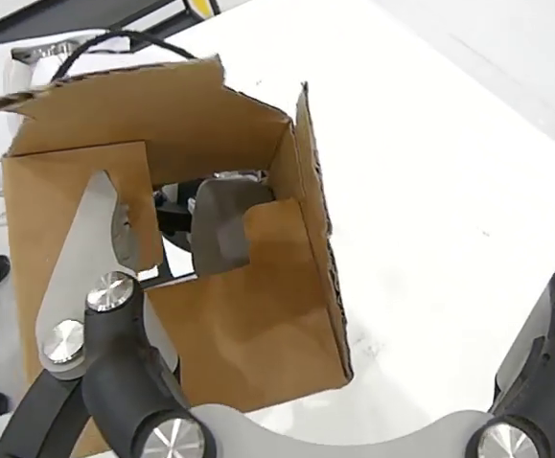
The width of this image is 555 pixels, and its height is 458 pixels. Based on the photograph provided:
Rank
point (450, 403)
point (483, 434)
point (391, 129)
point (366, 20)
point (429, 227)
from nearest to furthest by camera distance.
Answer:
point (483, 434), point (450, 403), point (429, 227), point (391, 129), point (366, 20)

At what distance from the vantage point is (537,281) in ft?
1.387

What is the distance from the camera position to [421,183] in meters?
0.507

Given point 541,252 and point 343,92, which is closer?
point 541,252

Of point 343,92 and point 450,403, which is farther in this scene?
point 343,92

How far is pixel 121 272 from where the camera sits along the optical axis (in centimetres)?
10.3

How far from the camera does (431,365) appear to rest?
419 mm

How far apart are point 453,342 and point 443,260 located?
80 mm

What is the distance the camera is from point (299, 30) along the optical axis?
68.6 cm

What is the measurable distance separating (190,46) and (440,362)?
0.584 m

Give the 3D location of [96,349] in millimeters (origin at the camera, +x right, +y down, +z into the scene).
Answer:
(-31, 20, 90)

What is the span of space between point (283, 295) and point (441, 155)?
1.344ft

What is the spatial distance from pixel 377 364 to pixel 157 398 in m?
0.380

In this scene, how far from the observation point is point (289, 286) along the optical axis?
0.165 meters

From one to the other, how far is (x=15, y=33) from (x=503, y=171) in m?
1.421

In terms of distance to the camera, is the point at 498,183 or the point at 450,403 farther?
the point at 498,183

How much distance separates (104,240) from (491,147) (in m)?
0.489

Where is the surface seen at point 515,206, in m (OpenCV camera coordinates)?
(0.247, -0.018, 0.463)

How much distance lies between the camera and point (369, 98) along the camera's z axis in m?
0.586

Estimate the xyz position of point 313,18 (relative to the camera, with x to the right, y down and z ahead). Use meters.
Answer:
(0.044, -0.328, 0.693)

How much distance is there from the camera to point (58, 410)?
3.77 inches

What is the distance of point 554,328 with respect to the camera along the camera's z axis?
7.6cm

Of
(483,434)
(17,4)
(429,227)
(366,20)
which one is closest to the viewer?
(483,434)
